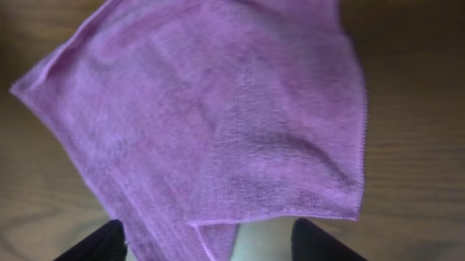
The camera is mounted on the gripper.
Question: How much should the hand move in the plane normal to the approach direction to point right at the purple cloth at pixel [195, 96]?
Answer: Left by 0.009m, up by 0.012m

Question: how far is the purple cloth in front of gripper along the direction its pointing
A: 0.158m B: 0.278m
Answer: A

